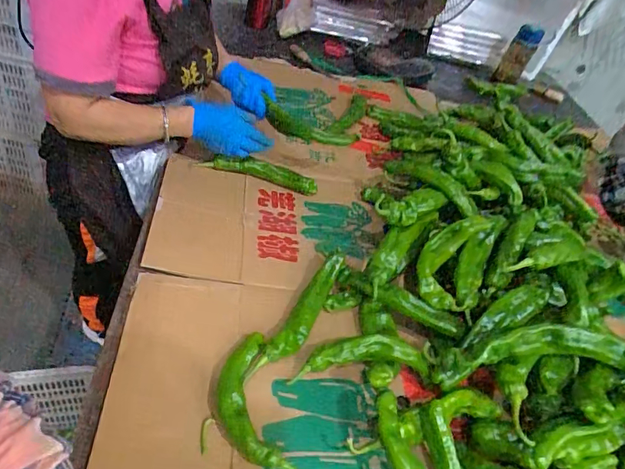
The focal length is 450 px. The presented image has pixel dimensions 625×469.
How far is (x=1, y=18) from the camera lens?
1.517 m

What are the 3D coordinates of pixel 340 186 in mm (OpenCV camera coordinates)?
(53, -97, 919)

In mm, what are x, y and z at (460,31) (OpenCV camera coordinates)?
(412, -574, 1319)

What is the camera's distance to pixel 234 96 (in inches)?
38.33

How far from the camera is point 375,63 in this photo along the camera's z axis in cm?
131.8

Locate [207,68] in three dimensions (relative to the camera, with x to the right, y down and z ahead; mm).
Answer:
(-225, -355, 939)

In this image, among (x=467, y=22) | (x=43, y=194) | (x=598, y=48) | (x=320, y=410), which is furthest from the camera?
(x=43, y=194)

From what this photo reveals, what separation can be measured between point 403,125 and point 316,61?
589 mm

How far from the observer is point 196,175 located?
2.843 feet

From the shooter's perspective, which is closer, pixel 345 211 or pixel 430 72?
pixel 345 211

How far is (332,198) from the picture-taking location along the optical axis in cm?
88.2

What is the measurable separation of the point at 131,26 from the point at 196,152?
0.241m

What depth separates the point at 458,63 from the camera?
5.002ft

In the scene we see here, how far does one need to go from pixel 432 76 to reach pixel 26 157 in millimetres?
1798

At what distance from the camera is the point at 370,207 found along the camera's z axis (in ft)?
2.880

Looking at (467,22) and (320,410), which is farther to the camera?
(467,22)

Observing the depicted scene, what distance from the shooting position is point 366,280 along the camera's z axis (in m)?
0.667

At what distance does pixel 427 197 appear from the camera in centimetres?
72.2

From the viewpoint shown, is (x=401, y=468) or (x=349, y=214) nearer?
(x=401, y=468)

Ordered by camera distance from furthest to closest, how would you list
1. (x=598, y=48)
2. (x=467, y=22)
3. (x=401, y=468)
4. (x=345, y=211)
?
(x=598, y=48) > (x=467, y=22) > (x=345, y=211) > (x=401, y=468)

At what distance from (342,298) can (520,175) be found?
37.2 centimetres

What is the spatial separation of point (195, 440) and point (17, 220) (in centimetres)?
209.8

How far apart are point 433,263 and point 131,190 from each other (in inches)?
22.00
